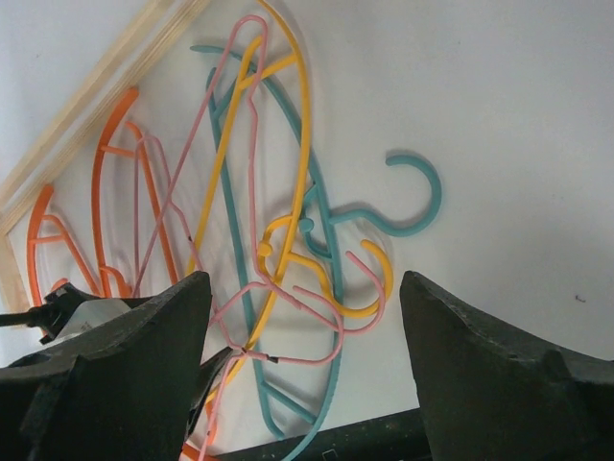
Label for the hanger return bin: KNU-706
Question: Tell me by how much the teal hook located at x=436, y=193 is farther from the camera than point x=198, y=300. Answer in centimetres. Round it. Don't use digits.
Answer: sixteen centimetres

Question: What is the distance between the camera and point x=33, y=38? Answer in centimetres. Round it. Don't use digits.
Answer: fifty-four centimetres

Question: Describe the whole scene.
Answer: Several thin, colourful hanger-like items lie tangled together on a pale surface. Dark gripper parts reach in from the bottom, and a light wooden edge runs along the upper left.

Question: the depth at point x=15, y=400? Answer in centimetres. Round it. Don't use digits.
Answer: five centimetres

Question: So how far away from us is point x=41, y=36 in this picture? Answer in centimetres. Round it. Don't use digits.
Answer: fifty-three centimetres

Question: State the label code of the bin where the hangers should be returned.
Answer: The hangers should go in the bin labelled KNU-706.

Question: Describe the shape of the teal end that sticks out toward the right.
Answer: It is curved into an open hook, like a question mark.

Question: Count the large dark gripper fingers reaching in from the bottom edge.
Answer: Two fingers

